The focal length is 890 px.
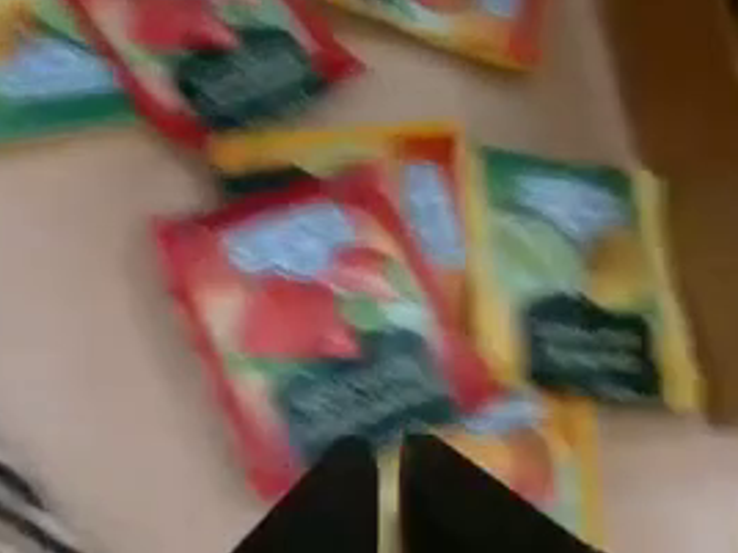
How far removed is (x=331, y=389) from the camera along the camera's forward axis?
0.21m

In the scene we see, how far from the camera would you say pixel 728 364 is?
25.1cm

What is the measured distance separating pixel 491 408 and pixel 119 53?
0.449 ft

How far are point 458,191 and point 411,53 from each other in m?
0.05

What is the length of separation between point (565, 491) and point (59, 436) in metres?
0.12

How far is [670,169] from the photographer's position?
0.28 metres

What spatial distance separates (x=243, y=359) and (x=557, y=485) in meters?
0.08

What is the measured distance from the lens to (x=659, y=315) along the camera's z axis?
0.25 metres

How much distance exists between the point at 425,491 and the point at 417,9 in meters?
0.22

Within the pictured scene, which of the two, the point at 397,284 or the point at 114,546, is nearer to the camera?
the point at 114,546

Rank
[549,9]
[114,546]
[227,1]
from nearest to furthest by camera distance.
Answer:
[114,546] → [227,1] → [549,9]

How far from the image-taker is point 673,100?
0.28m

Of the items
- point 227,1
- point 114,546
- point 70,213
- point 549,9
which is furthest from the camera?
point 549,9

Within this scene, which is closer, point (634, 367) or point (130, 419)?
point (130, 419)

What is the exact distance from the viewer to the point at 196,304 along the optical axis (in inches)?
8.47

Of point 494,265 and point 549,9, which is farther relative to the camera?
point 549,9

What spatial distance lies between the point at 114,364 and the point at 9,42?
0.309 ft

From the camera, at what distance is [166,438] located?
20.2 centimetres

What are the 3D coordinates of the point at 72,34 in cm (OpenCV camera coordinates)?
(-8.1, -6.6, 23.9)

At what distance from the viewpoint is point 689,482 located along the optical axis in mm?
239

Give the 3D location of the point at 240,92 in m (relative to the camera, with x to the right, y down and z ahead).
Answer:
(-0.036, -0.051, 0.246)

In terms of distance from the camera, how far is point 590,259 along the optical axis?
251mm

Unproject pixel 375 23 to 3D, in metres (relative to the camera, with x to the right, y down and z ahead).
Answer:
(0.001, -0.077, 0.276)
